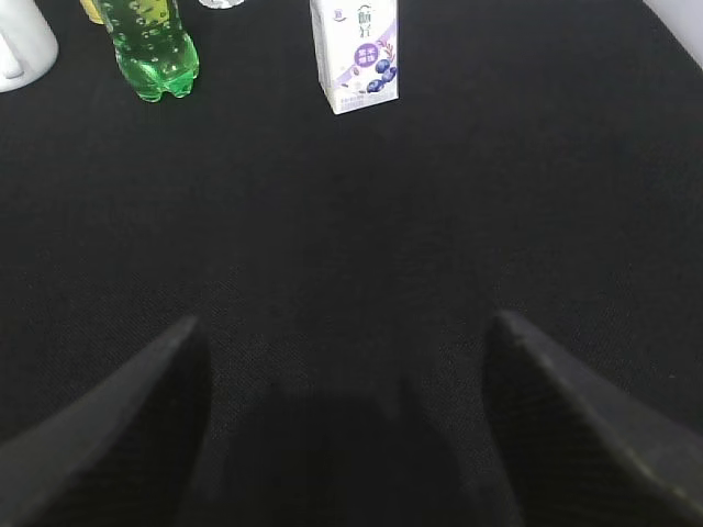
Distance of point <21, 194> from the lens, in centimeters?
Approximately 37.6 centimeters

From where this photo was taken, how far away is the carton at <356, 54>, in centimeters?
Approximately 36.7 centimeters

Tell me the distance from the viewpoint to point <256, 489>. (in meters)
Approximately 0.256 meters

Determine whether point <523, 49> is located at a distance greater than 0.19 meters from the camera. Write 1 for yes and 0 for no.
1

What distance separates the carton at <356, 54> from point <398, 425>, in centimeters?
Approximately 24.1 centimeters

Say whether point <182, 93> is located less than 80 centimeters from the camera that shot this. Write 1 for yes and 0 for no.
1

